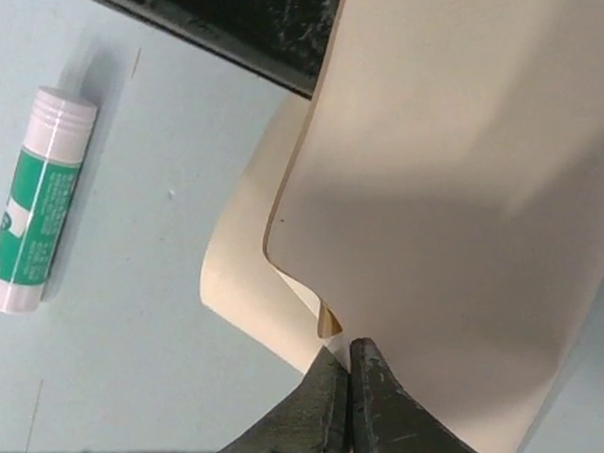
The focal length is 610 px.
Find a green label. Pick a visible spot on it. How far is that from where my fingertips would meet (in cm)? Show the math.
Where the fingertips would meet: at (348, 352), depth ≈ 14.9 cm
Green label: at (44, 179), depth ≈ 20.8 cm
Ahead = object depth − fingertip depth = 20.8 − 14.9 = 5.9 cm
Right of the fingertips ≈ -10.5 cm
Down from the fingertips ≈ -5.2 cm
Straight-line distance = √(ahead² + right² + down²) = √(5.9² + (-10.5)² + (-5.2)²) = 13.1 cm
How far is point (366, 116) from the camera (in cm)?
13.7
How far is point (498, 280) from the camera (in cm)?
13.5
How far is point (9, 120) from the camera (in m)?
0.239
